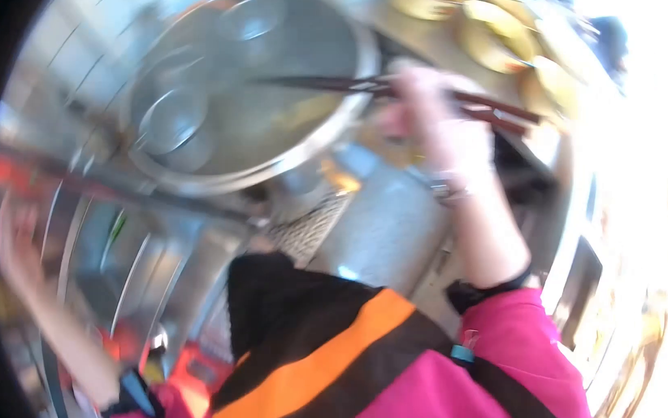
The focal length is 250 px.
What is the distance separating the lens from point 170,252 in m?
0.559

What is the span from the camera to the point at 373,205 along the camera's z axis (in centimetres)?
132.4

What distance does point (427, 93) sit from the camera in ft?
0.524

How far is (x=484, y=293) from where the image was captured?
0.258 metres

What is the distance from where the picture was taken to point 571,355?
0.370 metres

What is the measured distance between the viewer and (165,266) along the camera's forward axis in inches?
21.68

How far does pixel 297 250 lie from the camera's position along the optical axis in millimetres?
1164

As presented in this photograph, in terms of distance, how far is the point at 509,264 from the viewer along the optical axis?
0.221 m

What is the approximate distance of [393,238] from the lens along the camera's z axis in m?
1.250
